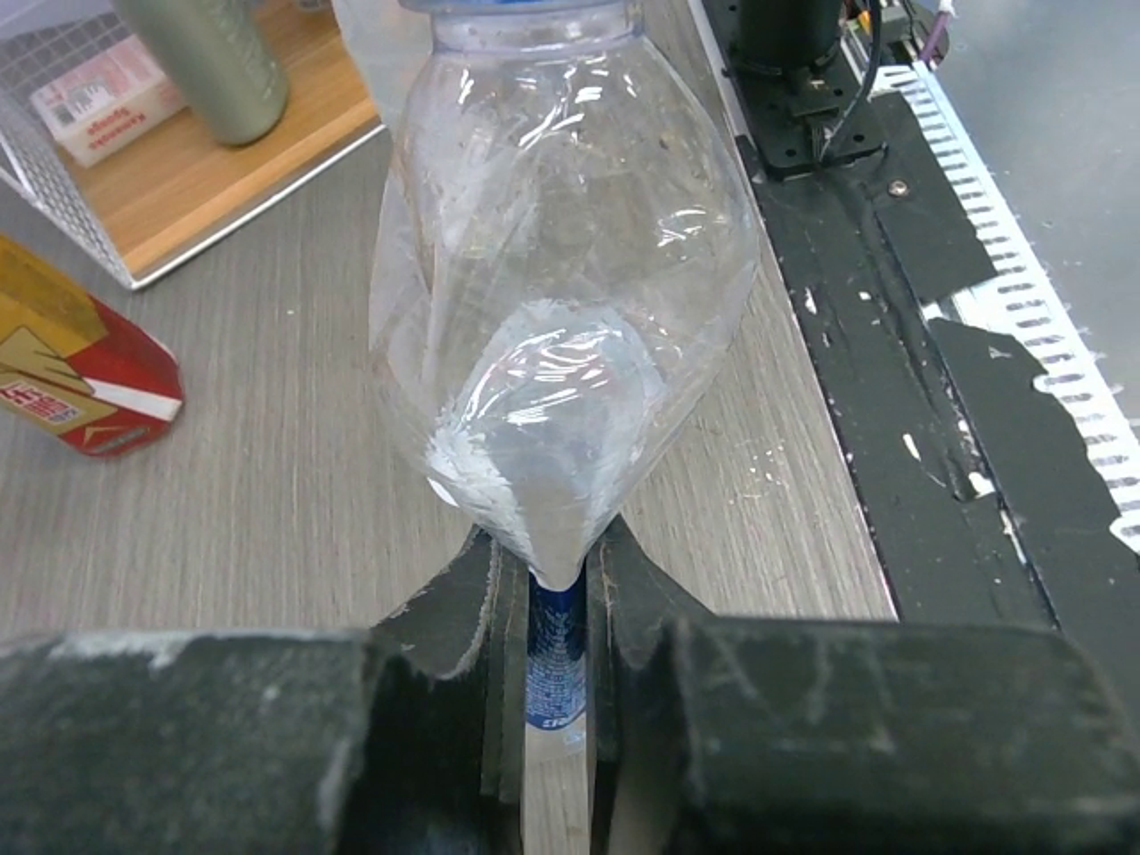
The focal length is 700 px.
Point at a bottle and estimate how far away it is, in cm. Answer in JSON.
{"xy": [567, 248], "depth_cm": 9.7}
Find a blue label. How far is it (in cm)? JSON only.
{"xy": [556, 631], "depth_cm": 12.1}
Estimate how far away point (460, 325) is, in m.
0.098
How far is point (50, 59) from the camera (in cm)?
53.9
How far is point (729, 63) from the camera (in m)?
0.451
